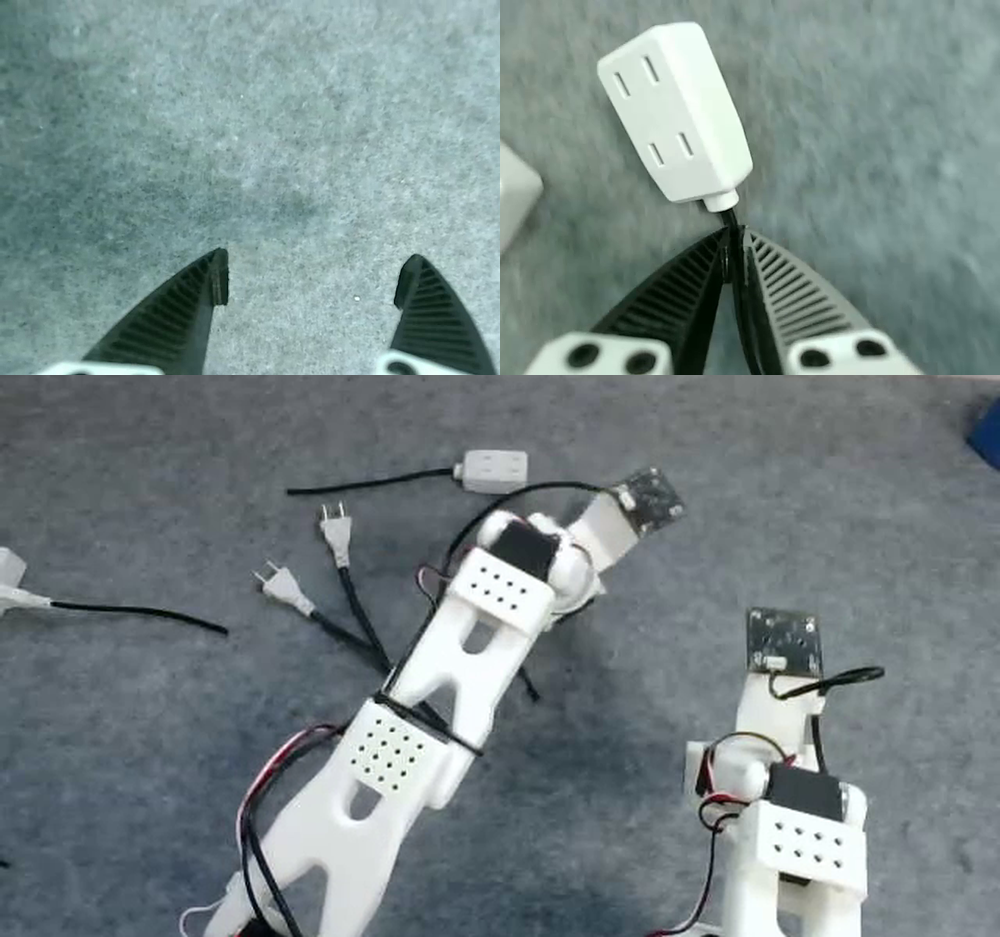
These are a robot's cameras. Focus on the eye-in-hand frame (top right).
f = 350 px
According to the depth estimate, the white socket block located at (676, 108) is 11.4 cm from the camera.
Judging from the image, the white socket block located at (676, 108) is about 6.3 cm long.
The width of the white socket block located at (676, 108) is 3.8 cm.
